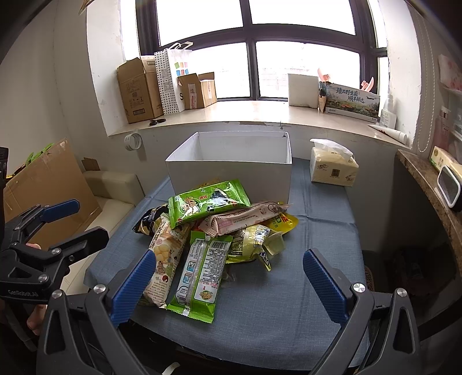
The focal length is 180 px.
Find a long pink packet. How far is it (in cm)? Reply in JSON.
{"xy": [219, 224], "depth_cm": 29.0}
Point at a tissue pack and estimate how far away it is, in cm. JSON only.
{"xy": [332, 163], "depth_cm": 41.4}
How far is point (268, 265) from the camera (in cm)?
27.7
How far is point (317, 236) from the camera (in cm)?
32.8
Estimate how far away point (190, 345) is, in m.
0.197
